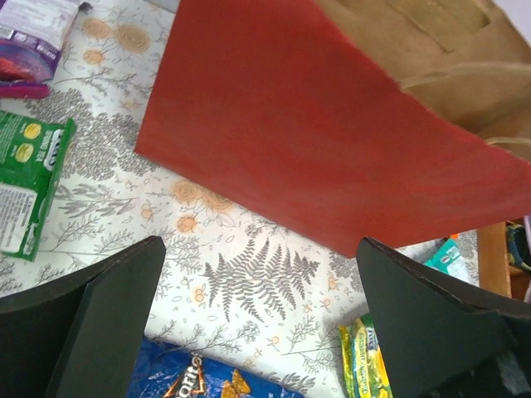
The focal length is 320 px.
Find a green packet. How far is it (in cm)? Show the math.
Pixel: (34, 145)
Opposite edges: (21, 258), (38, 120)
Size in the image = √((38 - 21)² + (258 - 120)²) = 139 px
Real size ≈ 13.2 cm
Depth = focal length · real size / size in the image = 320 · 13.2 / 139 = 30.4 cm
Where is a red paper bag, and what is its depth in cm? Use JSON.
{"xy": [270, 111], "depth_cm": 22.5}
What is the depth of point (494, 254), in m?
0.57
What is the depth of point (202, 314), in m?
0.35
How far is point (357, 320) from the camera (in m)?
0.42
